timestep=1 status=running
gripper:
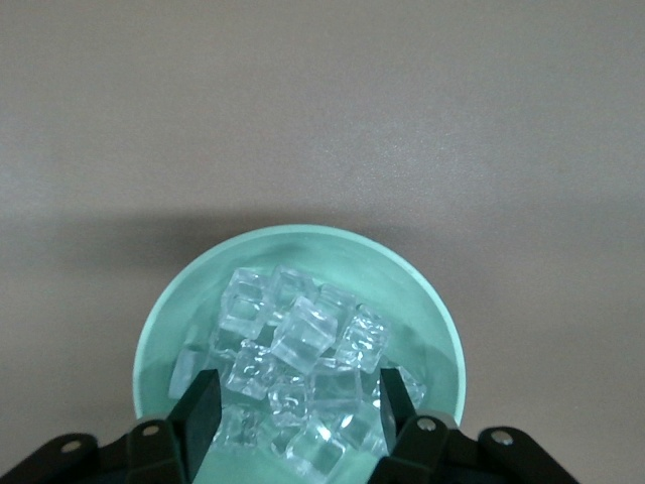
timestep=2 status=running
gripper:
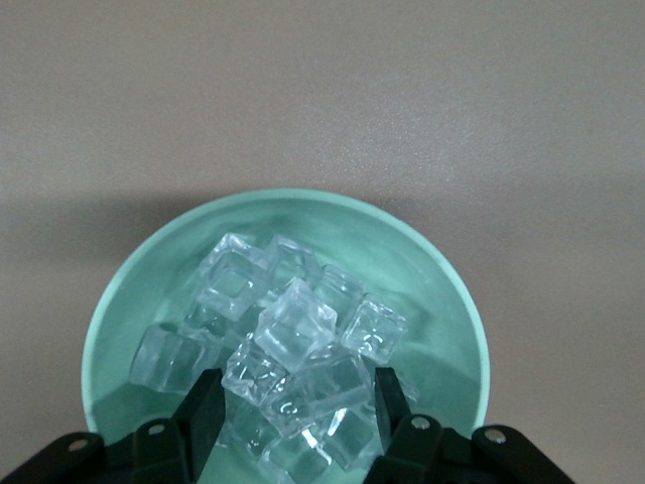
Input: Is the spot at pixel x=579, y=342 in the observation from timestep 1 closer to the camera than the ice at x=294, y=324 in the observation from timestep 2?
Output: No.
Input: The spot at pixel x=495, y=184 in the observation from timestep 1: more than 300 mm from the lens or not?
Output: No.
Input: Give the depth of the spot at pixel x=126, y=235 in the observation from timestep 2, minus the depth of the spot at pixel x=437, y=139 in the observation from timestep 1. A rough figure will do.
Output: -27 mm.
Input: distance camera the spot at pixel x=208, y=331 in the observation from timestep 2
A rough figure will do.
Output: 156 mm.
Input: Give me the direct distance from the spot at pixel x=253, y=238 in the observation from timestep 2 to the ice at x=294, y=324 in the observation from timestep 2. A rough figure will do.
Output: 37 mm.
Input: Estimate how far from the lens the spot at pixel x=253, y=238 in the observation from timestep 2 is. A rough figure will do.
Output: 152 mm.
